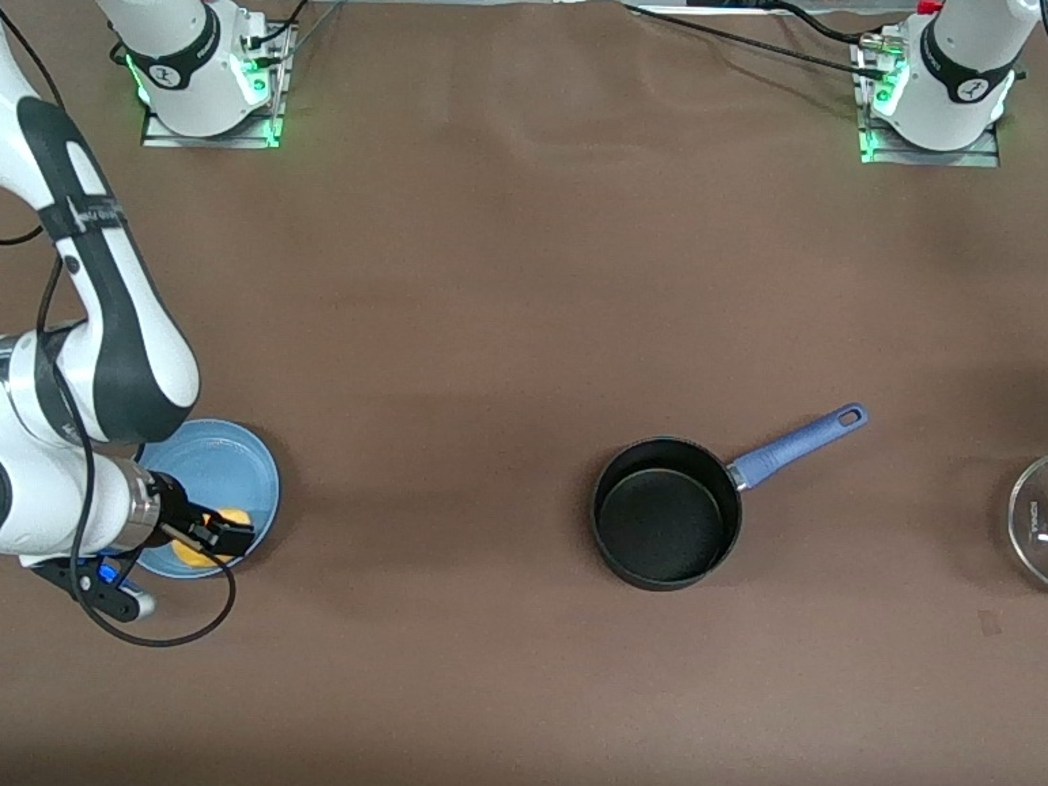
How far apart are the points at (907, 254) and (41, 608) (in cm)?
118.1
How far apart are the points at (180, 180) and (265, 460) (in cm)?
44.9
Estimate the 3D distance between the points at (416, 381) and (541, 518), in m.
0.24
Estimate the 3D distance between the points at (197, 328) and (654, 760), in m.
0.79
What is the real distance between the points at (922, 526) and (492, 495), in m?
0.52
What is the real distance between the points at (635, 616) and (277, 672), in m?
0.42
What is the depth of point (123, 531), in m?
0.75
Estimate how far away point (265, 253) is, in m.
1.20
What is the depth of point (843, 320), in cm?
116.7
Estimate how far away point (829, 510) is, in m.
1.08
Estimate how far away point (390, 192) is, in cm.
123.1
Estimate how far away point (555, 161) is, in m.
1.23
